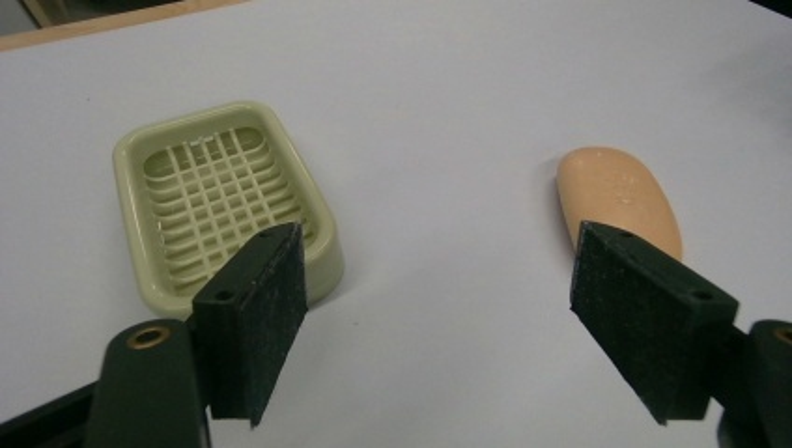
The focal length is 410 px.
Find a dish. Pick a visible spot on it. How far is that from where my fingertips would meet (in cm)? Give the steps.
Where the fingertips would meet: pixel (430, 251), depth: about 11.4 cm
Dish: pixel (225, 200), depth: about 21.1 cm
Forward = object depth - fingertip depth = 21.1 - 11.4 = 9.7 cm
Right of the fingertips: about -9.9 cm
Down from the fingertips: about -2.0 cm
Straight-line distance = sqrt(forward^2 + right^2 + down^2) = sqrt(9.7^2 + (-9.9)^2 + (-2.0)^2) = 14.0 cm
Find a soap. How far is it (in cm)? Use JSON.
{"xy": [621, 196], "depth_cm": 21.2}
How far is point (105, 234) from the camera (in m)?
0.214
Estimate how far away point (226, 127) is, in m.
0.235
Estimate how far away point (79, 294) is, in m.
0.193
